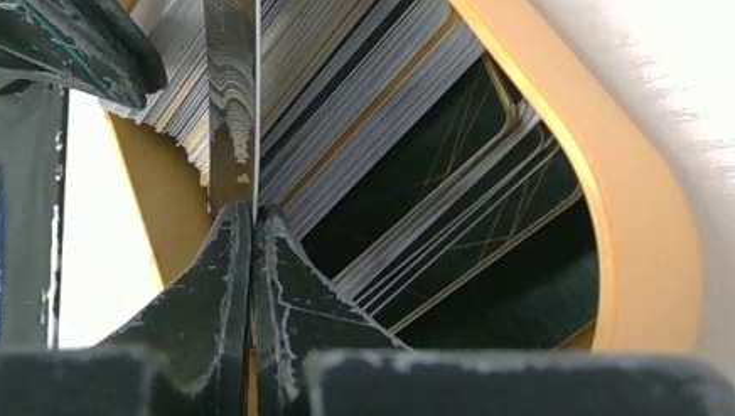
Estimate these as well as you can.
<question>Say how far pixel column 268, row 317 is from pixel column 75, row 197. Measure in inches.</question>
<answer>9 inches</answer>
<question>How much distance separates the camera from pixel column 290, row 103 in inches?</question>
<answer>7 inches</answer>
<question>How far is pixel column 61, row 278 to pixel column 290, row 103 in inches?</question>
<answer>7 inches</answer>
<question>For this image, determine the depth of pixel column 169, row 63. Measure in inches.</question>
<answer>7 inches</answer>
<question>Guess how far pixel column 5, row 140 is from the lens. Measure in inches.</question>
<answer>14 inches</answer>
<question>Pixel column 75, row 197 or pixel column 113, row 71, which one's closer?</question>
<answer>Pixel column 113, row 71</answer>
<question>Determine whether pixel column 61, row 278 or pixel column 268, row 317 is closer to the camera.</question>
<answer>Pixel column 268, row 317</answer>
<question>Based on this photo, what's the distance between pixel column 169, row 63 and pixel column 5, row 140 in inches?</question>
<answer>8 inches</answer>
